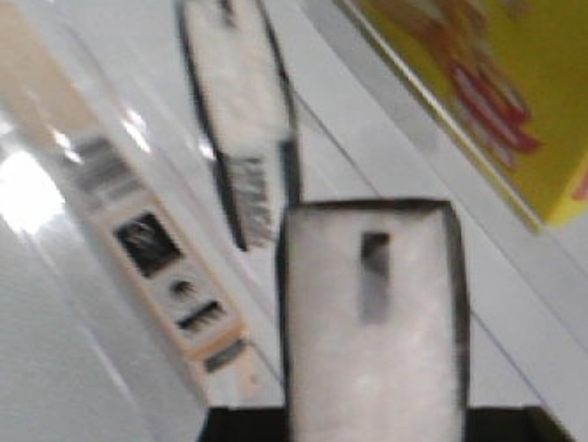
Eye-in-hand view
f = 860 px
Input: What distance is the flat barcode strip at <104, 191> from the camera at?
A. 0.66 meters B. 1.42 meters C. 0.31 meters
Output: C
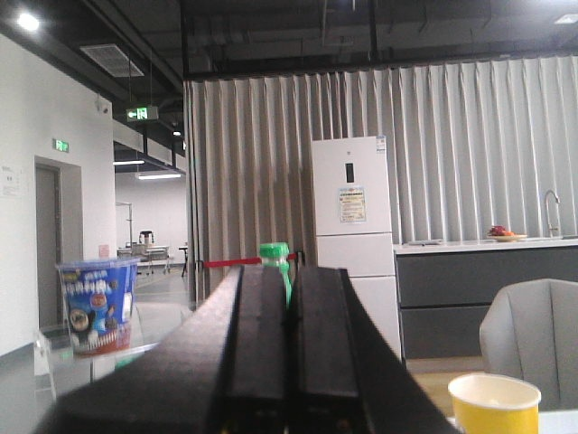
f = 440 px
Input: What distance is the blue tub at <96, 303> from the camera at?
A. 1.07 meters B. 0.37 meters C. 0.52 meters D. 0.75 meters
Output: C
